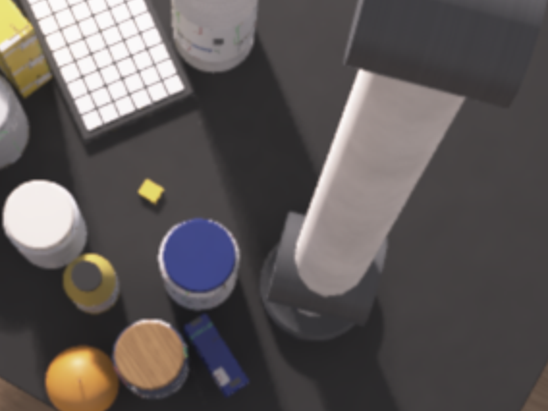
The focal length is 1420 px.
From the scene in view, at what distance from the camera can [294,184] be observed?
154.7 cm

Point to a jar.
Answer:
[199, 263]

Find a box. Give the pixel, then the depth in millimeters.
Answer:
(215,356), 1438 millimeters

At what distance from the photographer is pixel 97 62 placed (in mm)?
1542

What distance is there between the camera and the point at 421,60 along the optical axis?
79.4cm

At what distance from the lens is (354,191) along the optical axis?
3.445 ft

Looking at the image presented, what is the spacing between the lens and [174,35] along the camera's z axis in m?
1.543

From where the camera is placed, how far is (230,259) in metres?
1.386

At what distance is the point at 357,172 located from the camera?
1.014 m

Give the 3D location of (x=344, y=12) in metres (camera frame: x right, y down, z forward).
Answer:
(0.078, -0.212, 1.584)

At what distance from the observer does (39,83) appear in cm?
154.4
